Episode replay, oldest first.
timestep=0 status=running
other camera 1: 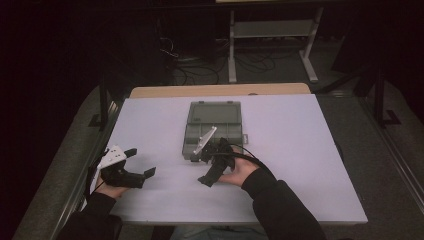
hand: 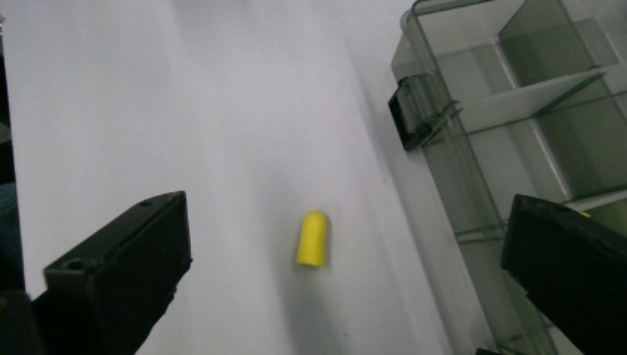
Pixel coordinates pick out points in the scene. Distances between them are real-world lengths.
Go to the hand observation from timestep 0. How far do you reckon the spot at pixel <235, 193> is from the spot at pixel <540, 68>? 6.2 inches
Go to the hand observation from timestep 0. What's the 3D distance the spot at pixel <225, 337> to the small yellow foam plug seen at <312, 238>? 2.3 inches
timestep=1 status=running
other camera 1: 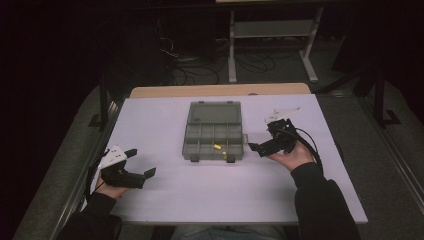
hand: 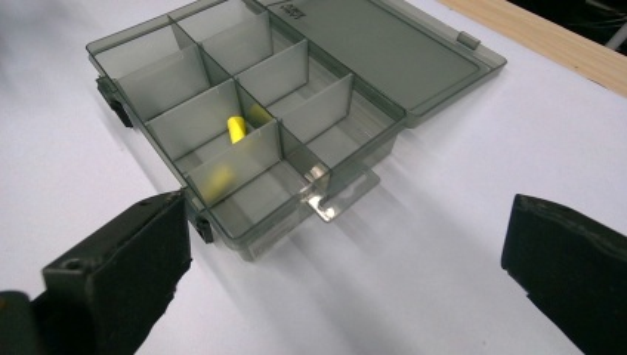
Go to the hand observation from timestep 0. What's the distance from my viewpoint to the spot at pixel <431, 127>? 5.3 inches
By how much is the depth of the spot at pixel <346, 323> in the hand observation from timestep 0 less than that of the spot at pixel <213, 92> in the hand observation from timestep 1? 2.6 inches
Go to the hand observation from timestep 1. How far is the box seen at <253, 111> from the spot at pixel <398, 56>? 5.8 inches
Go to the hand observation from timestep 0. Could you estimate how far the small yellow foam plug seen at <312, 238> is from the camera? 5.6 inches
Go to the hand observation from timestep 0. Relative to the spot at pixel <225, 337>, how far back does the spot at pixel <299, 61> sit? 1.3 inches
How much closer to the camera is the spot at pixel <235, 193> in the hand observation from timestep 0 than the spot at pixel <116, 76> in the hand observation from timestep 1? 3.7 inches
